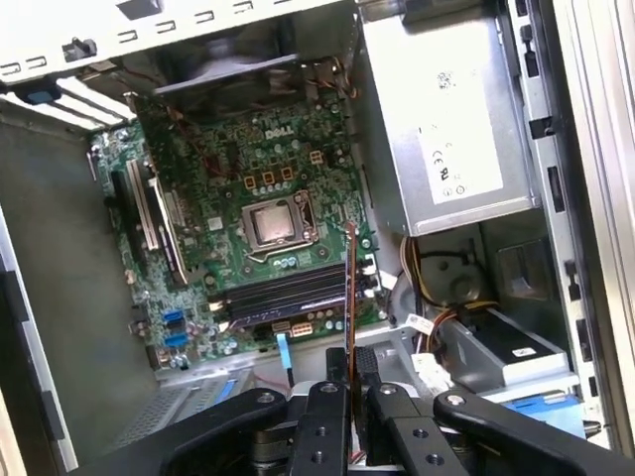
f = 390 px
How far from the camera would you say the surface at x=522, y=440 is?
Approximately 0.087 metres.
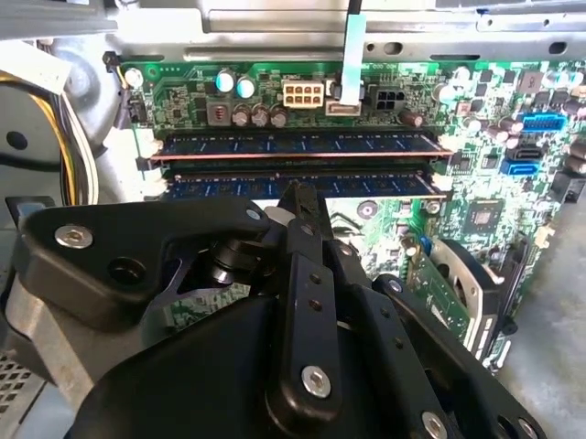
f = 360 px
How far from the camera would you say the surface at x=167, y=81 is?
Approximately 0.172 metres.
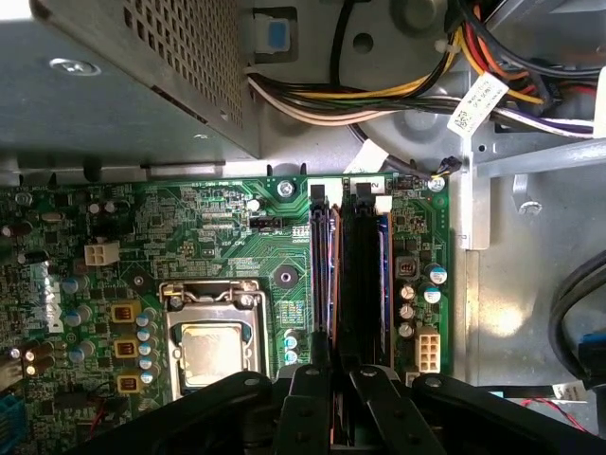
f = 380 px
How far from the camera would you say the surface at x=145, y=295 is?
Approximately 0.190 metres.
